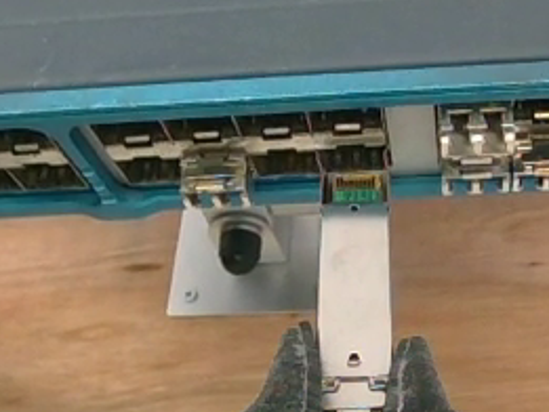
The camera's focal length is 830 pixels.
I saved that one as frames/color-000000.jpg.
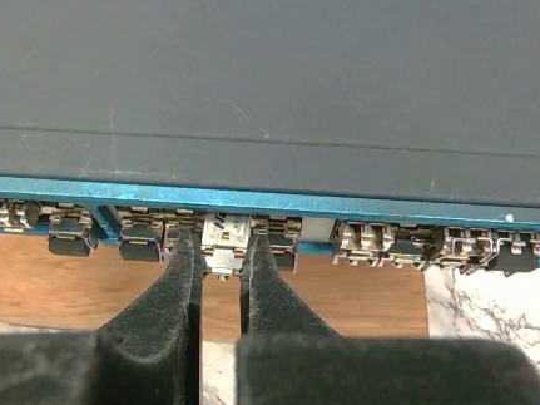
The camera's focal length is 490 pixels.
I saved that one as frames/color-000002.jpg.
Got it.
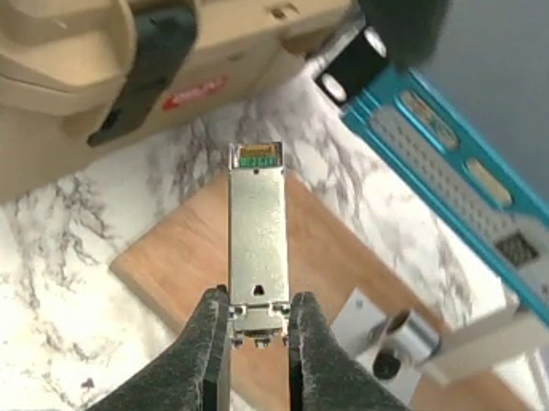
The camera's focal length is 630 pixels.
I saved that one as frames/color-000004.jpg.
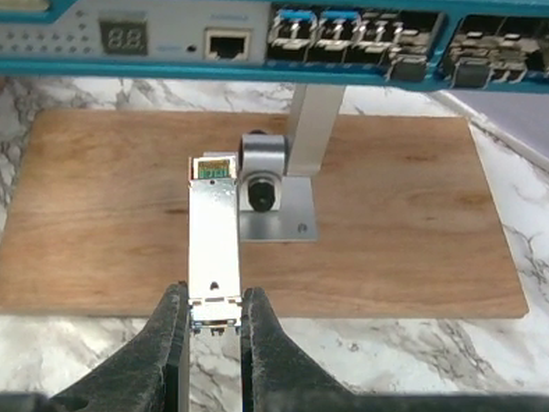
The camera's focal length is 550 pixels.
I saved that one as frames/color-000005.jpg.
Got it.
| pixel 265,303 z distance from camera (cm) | 13.3 |
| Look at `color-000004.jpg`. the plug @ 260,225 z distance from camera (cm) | 14.5 |
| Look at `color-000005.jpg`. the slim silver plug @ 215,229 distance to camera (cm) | 14.4 |
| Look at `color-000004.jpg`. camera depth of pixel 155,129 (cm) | 57.7 |
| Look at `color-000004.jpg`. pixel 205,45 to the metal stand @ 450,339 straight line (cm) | 30.0 |
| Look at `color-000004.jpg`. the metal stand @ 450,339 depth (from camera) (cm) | 50.3 |
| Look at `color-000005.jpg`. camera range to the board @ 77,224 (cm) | 46.5 |
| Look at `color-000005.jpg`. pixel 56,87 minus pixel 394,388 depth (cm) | 16.2 |
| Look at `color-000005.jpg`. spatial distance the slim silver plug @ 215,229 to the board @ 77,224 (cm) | 35.7 |
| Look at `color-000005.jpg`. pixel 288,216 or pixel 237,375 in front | pixel 237,375 |
